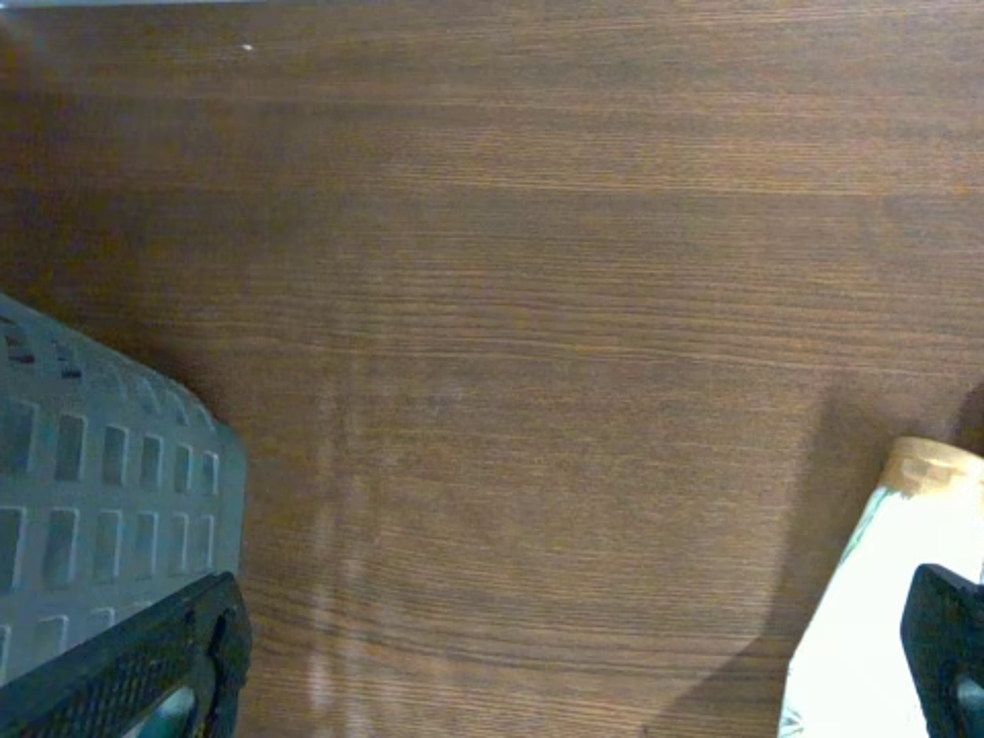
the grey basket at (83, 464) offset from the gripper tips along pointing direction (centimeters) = 13.7
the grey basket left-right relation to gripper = left
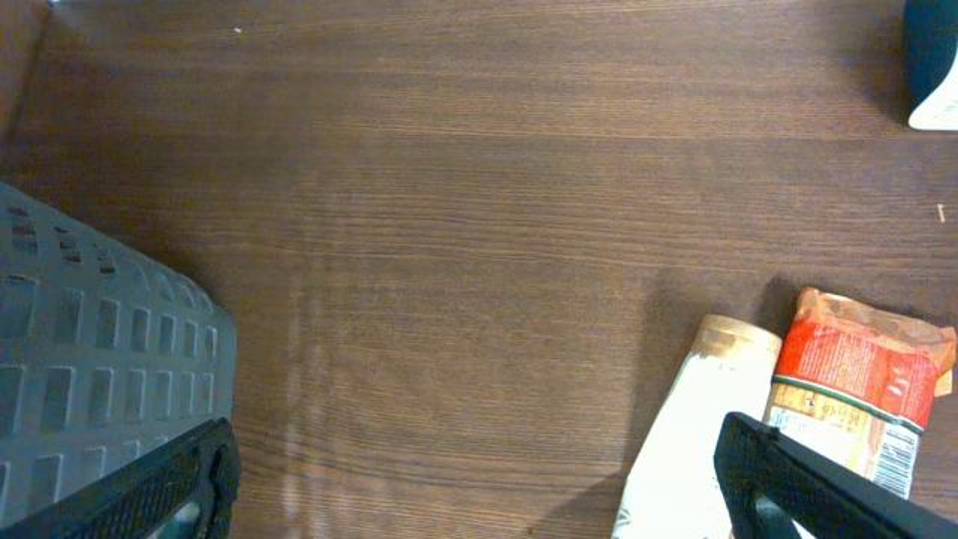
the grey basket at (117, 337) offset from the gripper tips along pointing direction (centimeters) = 13.3
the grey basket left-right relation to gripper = left
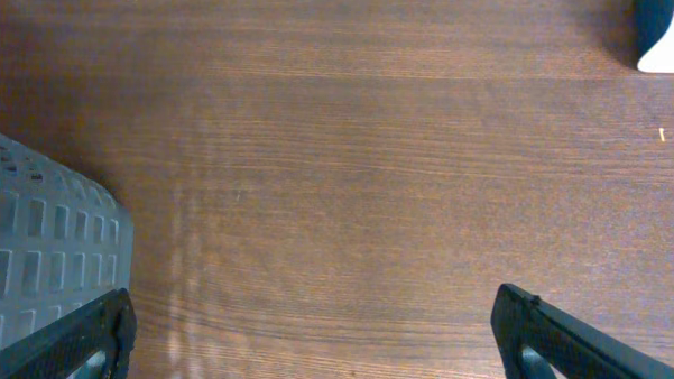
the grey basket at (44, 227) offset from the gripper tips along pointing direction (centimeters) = 13.3
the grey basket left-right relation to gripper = left
